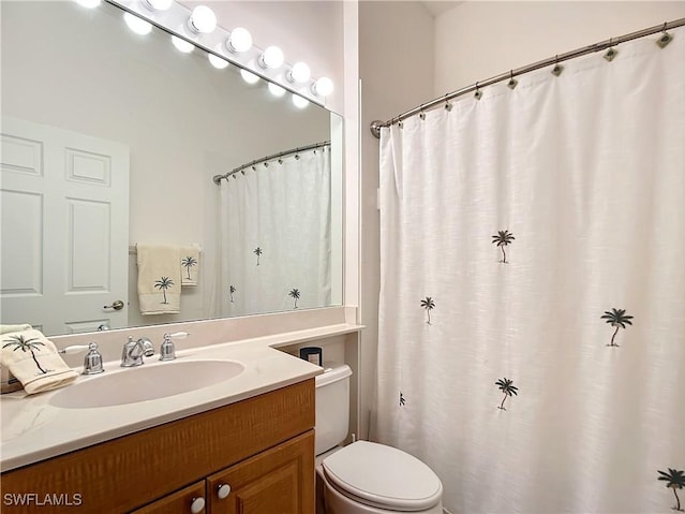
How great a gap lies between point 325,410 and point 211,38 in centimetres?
154

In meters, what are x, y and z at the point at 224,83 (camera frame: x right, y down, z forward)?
(-0.48, -0.71, 1.33)

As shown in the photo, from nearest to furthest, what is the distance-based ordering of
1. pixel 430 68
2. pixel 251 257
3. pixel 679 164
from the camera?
pixel 679 164 < pixel 251 257 < pixel 430 68

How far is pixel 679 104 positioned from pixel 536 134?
14.3 inches

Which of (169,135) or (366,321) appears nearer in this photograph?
(169,135)

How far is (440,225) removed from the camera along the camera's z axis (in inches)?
56.3

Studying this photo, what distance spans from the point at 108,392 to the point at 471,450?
1312 millimetres

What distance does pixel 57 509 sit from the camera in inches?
21.4

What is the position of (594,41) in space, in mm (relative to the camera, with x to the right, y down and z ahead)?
(1250, -1068, 1614)

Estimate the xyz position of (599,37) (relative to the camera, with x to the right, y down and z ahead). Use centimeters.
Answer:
(126, -108, 160)

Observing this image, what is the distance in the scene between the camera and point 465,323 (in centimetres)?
136

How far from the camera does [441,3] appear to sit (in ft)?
6.79

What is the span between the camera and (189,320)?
1162mm

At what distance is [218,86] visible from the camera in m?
1.32

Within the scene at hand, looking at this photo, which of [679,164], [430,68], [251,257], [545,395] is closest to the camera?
[679,164]

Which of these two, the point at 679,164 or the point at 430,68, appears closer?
the point at 679,164

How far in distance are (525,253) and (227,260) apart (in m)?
1.15

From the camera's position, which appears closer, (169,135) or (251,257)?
(169,135)

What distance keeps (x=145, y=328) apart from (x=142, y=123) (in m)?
0.69

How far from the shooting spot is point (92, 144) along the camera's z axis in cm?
100

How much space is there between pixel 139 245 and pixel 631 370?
5.38 feet

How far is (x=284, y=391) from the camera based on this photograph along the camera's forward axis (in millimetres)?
862

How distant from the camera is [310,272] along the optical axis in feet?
5.40
